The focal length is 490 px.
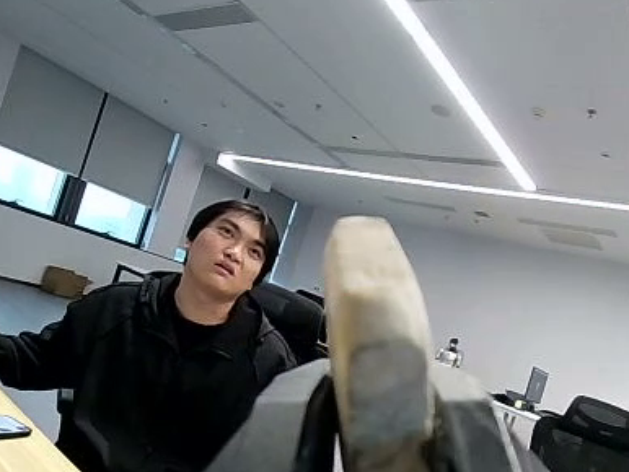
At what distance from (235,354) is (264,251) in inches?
8.41

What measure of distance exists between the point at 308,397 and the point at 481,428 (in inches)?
1.07

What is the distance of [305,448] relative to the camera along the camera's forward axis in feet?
0.215

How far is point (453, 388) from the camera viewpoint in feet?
0.239

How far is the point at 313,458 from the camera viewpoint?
0.066 meters

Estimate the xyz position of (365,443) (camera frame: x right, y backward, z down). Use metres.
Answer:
(0.008, -0.071, 0.032)

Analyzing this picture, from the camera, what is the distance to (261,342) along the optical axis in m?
1.017

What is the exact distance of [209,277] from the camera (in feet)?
3.147

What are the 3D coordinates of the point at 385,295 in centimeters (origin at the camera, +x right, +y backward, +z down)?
(1.0, -7.0, 0.9)

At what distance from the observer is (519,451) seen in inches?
2.39

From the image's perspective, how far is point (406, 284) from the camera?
2.89 inches

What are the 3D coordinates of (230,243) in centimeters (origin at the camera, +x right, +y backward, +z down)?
(-15.8, -97.0, 1.7)

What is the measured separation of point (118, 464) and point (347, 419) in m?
0.985

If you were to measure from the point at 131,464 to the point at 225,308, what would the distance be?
0.339 m

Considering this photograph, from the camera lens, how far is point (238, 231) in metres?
0.983

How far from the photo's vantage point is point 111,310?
1.027m
